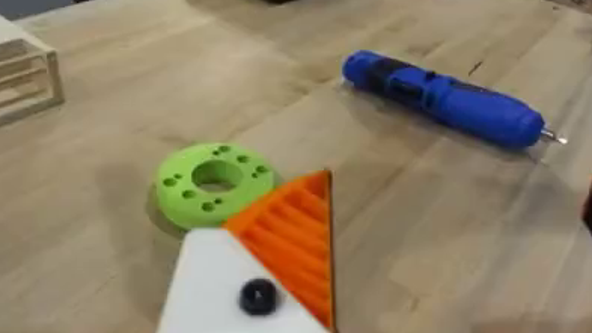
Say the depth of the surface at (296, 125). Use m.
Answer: 0.513 meters from the camera.
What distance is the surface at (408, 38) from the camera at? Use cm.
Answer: Around 69.7 centimeters.
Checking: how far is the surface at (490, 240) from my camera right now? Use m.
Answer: Estimated at 0.414 meters.
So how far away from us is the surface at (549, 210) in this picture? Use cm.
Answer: Estimated at 44.9 centimeters.
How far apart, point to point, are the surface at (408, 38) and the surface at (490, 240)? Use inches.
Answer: My estimate is 14.1 inches.
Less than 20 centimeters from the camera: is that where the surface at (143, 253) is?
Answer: no
